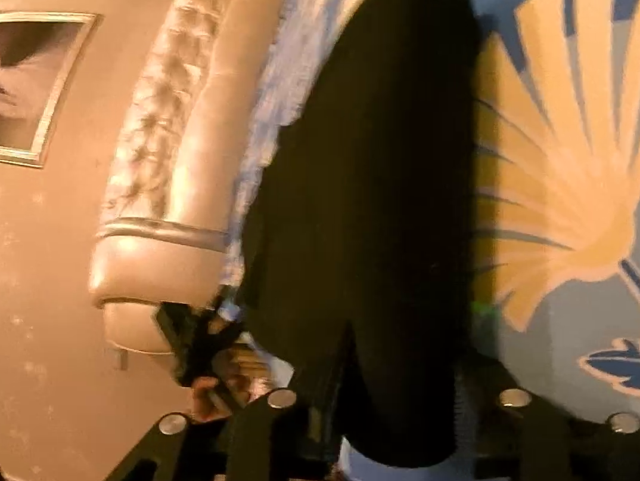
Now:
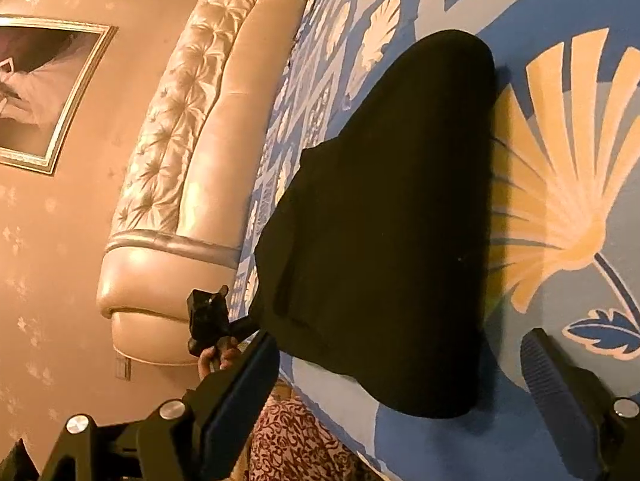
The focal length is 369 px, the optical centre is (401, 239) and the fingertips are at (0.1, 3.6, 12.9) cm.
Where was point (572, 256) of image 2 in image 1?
[588, 261]
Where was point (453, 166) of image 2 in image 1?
[421, 134]
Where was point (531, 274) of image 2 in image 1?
[531, 282]
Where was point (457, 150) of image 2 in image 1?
[426, 113]
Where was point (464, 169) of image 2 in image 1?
[436, 138]
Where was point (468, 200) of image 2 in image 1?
[448, 180]
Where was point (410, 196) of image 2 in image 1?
[364, 174]
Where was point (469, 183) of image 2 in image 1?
[447, 157]
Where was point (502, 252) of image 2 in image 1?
[491, 247]
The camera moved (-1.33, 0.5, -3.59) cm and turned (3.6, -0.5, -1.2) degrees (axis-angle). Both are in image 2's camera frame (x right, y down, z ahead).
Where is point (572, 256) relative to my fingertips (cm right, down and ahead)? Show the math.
Same point in image 1: (588, 261)
Lens distortion: large, but it has little effect on this depth
Corrected for the turn = (588, 261) rotated by (-3.6, 0.5, 1.2) degrees = (592, 289)
Parallax in y = 289 − 256 = 33 px
Pixels from centre = 289 − 239 = 50 px
Depth = (focal length × move down − pixels from centre × move ahead) ÷ parallax = (369 × 0.5 − 50 × (-3.59)) ÷ 33 = (184.5 − (-179.5)) ÷ 33 = 364 ÷ 33 = 11.0 cm
Right of the camera ≈ 5.5 cm
Down from the camera ≈ 0.6 cm
Offset = (right, down, depth) − fingertips = (5.5, 0.6, 11.0) − (0.1, 3.6, 12.9) = (5.4, -3.0, -1.9) cm
Between the fingers? no
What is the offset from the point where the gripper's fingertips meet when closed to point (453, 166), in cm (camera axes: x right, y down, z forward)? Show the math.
Same point in image 1: (421, 134)
Lens distortion: small
Corrected for the turn = (421, 134) rotated by (-3.6, 0.5, 1.2) degrees = (426, 159)
Parallax in x = 426 − 453 = -27 px
Pixels from centre = 426 − 401 = 25 px
Depth = (focal length × move right − pixels from centre × move ahead) ÷ parallax = (369 × (-1.33) − 25 × (-3.59)) ÷ (-27) = (-490.77 − (-89.75)) ÷ (-27) = -401.02 ÷ (-27) = 14.9 cm
Right of the camera = (x − centre x) × depth ÷ focal length = (453 − 401) × 14.9 ÷ 369 = 2.1 cm
Down from the camera = (y − centre y) × depth ÷ focal length = (166 − 239) × 14.9 ÷ 369 = -2.9 cm
Offset = (right, down, depth) − fingertips = (2.1, -2.9, 14.9) − (0.1, 3.6, 12.9) = (2.0, -6.5, 2.0) cm
Between the fingers? no
